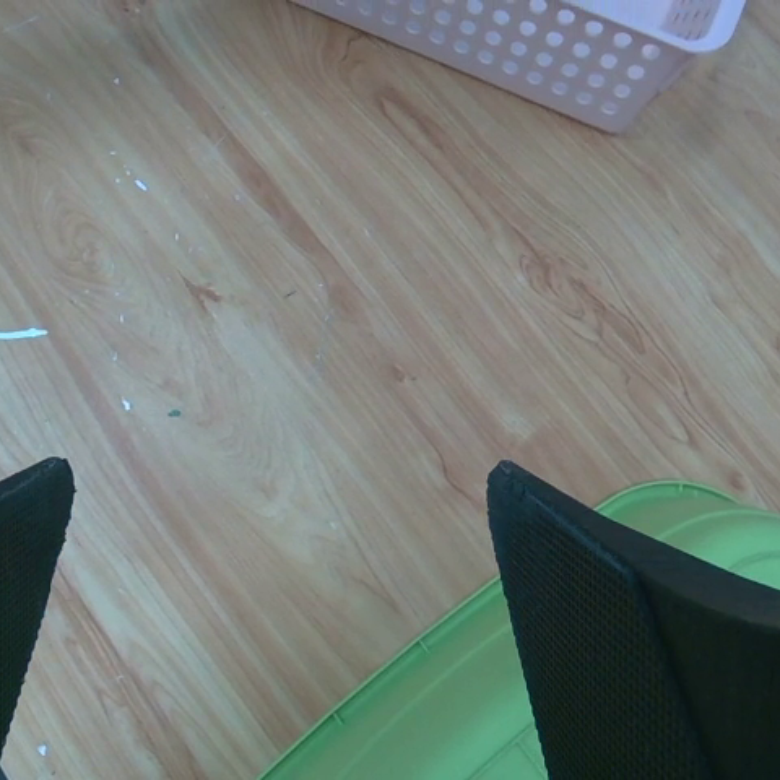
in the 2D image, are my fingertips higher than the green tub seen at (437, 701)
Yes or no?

Yes

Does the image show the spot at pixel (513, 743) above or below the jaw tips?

Below

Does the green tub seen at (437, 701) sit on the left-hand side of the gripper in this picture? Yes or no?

No

